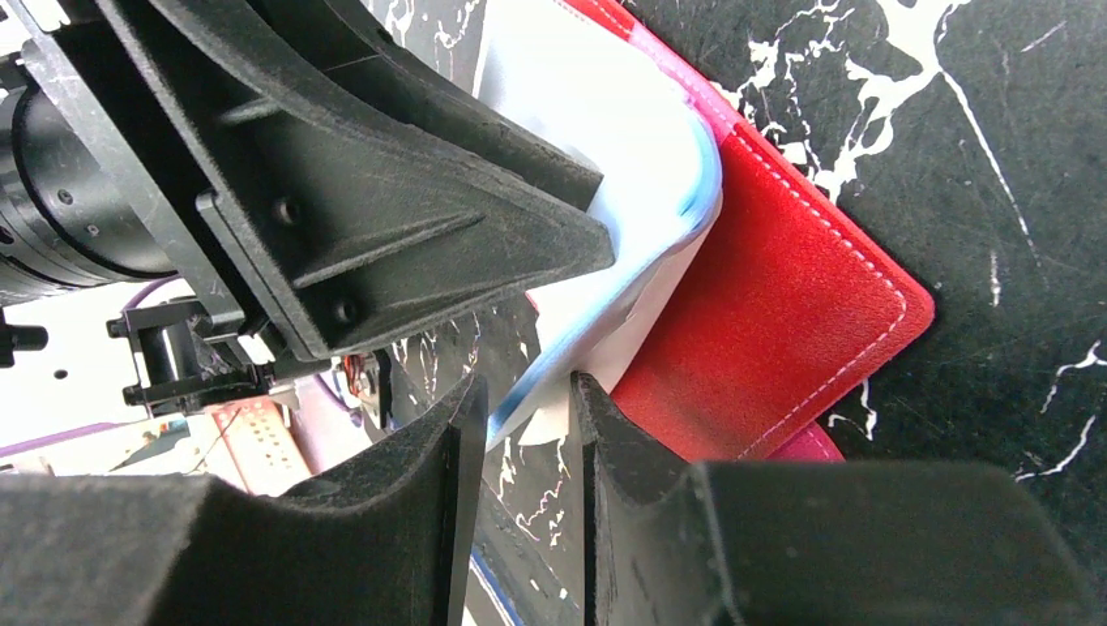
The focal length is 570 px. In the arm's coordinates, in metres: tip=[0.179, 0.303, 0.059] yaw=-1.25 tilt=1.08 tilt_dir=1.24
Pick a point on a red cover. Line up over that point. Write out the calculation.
Red cover: pixel (794, 312)
Where the gripper would land: (531, 383)
Error right in the picture ≈ 0.047 m
Error up in the picture ≈ 0.024 m
Picture right, in the arm's axes = (cos(yaw), sin(yaw)) = (cos(-1.25), sin(-1.25)) = (0.315, -0.949)
Picture up, in the arm's axes = (-sin(yaw), cos(yaw)) = (0.949, 0.315)
Move = error right · picture right + error up · picture up = 0.047 · (0.315, -0.949) + 0.024 · (0.949, 0.315) = (0.038, -0.037) m
Goal = tip + move = (0.179, 0.303) + (0.038, -0.037) = (0.217, 0.266) m
Length of the move = √(0.038² + (-0.037)²) = 0.053 m
Lined up already (within 0.02 m)? 0.053 ≥ 0.02, so no
